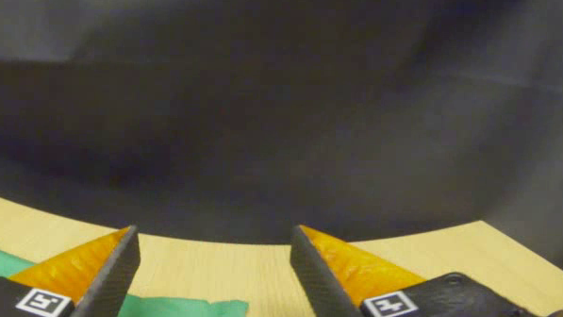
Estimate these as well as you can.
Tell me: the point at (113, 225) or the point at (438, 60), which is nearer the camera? the point at (438, 60)
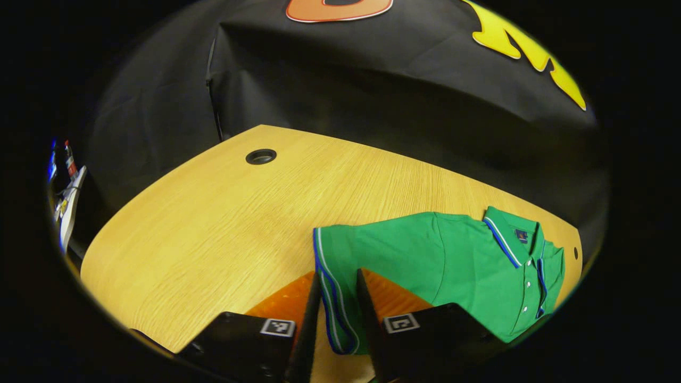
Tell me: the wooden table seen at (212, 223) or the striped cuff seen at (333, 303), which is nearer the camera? the striped cuff
